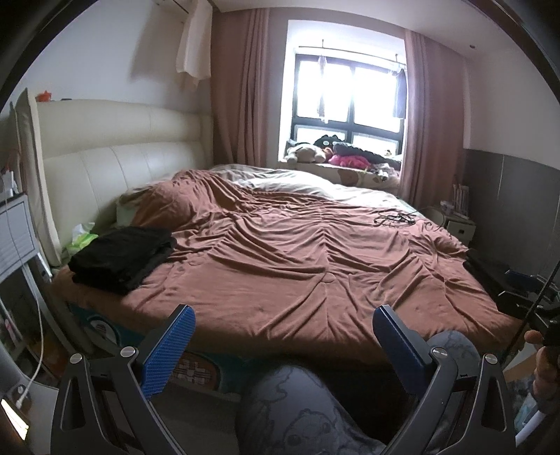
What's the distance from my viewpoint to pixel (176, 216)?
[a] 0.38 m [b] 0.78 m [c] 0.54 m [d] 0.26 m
[b]
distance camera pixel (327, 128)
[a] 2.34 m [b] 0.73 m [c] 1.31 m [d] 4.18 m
[a]
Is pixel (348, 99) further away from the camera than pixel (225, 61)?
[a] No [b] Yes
[b]
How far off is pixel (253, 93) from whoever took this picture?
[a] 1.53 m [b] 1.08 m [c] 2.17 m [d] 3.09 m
[a]
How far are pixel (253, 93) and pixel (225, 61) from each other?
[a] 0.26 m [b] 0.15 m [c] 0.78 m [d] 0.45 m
[d]
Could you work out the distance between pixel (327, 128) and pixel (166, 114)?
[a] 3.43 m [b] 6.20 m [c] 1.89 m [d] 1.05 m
[c]
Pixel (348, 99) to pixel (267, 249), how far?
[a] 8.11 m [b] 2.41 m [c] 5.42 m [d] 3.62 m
[b]
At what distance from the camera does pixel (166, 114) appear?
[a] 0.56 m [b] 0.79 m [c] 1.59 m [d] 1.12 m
[d]
